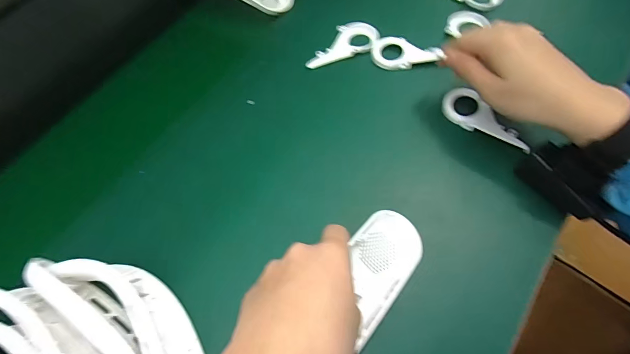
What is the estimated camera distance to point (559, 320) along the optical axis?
49.7cm

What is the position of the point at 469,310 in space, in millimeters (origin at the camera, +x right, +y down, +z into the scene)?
(135, 117, 291)

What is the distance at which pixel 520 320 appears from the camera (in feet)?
0.880

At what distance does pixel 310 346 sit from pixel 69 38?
161.1 cm

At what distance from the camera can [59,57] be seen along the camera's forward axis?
1275 mm

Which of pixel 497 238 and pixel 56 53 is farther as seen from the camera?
pixel 56 53

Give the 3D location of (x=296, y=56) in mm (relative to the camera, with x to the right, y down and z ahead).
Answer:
(-22, -147, 406)

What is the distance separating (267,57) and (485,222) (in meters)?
0.306

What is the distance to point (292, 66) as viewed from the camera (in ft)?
1.315

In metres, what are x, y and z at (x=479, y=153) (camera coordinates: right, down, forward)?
(0.169, -0.025, 0.342)

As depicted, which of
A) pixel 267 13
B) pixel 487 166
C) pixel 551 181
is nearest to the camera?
pixel 551 181

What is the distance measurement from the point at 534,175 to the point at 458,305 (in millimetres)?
140

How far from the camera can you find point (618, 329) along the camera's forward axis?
43.5 centimetres

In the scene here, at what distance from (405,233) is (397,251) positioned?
17 millimetres

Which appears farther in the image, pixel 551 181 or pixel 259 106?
pixel 259 106

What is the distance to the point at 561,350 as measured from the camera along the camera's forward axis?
19.66 inches

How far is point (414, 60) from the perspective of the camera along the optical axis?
15.10 inches

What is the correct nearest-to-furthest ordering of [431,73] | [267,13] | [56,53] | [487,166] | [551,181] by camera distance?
1. [551,181]
2. [487,166]
3. [431,73]
4. [267,13]
5. [56,53]

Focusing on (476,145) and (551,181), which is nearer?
(551,181)

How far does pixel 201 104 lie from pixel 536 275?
1.243 feet

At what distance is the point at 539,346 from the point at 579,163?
0.394 meters

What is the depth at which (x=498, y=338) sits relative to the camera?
270mm

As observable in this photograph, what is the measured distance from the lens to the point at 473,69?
0.299 m
